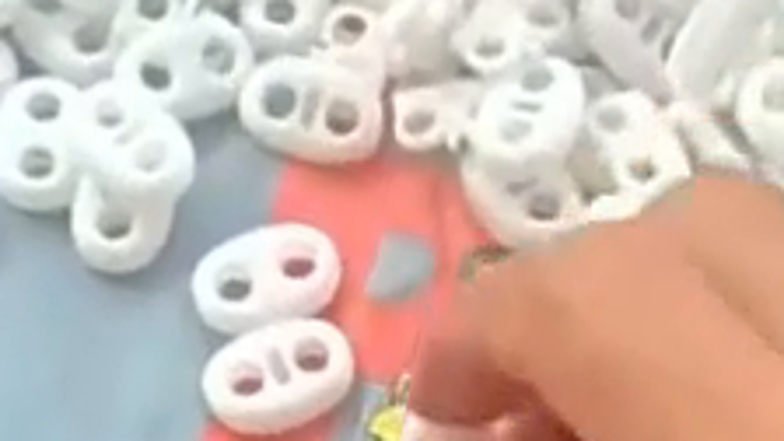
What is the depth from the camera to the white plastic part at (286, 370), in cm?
29.5
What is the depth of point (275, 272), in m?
0.296
